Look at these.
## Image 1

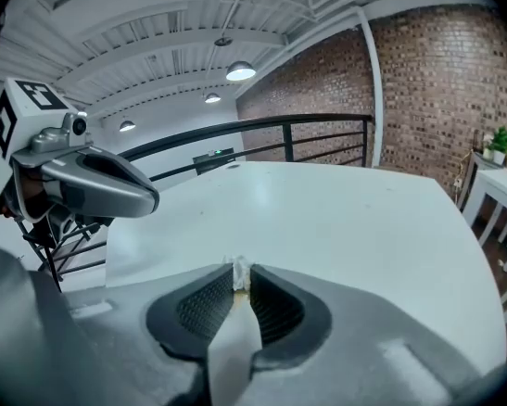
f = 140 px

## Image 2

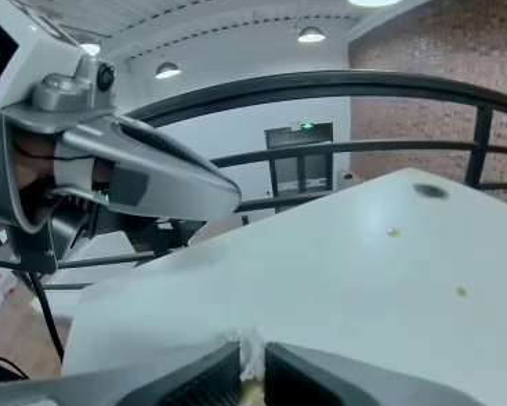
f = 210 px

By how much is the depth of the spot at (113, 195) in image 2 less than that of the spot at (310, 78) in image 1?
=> 1.95 m
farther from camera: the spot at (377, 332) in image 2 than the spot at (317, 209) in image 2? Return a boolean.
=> False
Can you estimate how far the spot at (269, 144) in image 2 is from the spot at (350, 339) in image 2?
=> About 6.17 m
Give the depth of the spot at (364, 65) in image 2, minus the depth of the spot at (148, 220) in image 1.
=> 3.89 m
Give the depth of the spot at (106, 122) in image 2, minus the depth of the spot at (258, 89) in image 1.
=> -3.51 m
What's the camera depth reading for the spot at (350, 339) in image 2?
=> About 0.11 m
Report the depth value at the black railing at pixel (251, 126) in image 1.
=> About 0.95 m
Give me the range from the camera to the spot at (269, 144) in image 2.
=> About 6.01 m
